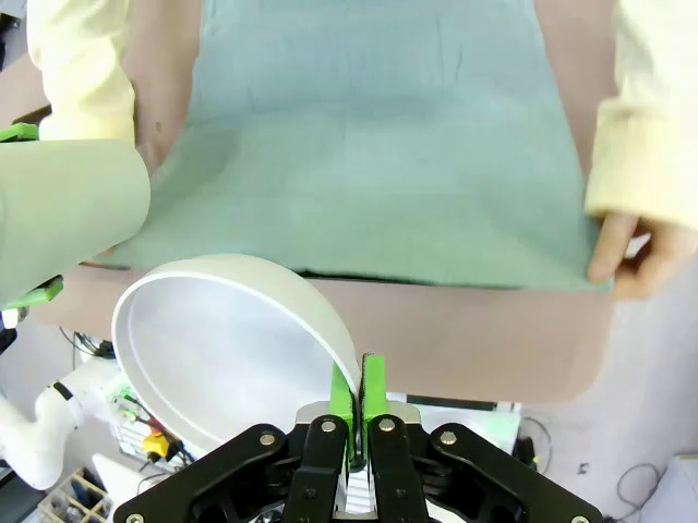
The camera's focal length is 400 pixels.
Camera-wise, the mat seen at (371, 143) or the white bowl seen at (219, 349), which is closer?

The white bowl.

farther from camera: point (568, 323) than point (577, 145)?

Yes.

For this image, determine the depth of point (420, 73).

Around 35.0 cm.

Is point (223, 21) nearer to the point the photo was taken from than point (551, 415)?

Yes.

